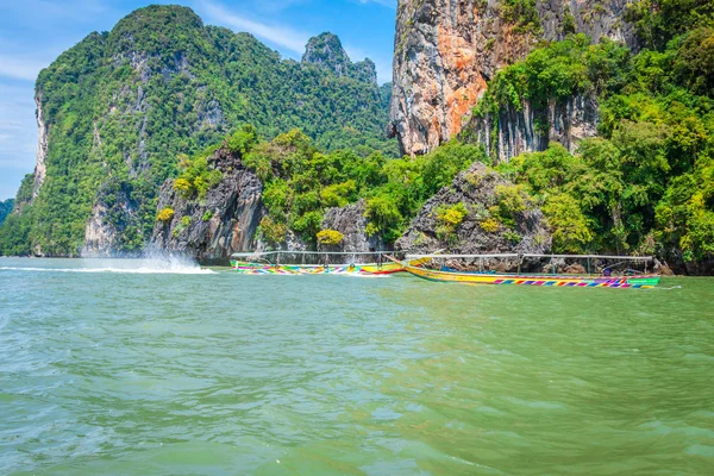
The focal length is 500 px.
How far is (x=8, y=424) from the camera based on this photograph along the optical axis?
5.42 m

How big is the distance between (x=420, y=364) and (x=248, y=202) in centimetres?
4906

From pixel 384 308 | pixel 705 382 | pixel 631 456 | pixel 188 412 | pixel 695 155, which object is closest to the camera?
pixel 631 456

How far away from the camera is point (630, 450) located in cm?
460

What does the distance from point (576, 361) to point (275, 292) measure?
52.1ft

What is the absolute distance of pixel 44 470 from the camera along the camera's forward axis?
168 inches

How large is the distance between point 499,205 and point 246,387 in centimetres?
3450

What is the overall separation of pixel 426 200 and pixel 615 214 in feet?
54.1

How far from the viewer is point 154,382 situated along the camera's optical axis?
706cm

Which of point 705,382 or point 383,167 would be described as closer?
point 705,382

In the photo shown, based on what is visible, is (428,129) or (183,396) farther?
(428,129)

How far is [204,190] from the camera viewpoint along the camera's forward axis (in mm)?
56875

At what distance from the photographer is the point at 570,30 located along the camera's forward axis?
49.9 metres

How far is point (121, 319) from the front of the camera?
13156 millimetres

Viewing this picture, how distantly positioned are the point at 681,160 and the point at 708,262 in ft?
24.0

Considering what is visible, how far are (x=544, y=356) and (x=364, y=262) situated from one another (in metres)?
38.7

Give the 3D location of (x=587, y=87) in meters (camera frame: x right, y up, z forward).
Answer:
(19.29, 12.61, 41.91)

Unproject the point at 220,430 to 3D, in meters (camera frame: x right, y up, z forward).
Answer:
(-1.41, -1.98, 5.16)

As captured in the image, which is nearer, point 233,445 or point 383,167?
point 233,445

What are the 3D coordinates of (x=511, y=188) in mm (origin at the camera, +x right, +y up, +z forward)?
(11785, 3777, 38250)

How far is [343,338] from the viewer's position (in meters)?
10.7

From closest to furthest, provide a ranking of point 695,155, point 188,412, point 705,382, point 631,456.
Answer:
1. point 631,456
2. point 188,412
3. point 705,382
4. point 695,155

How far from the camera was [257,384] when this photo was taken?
273 inches
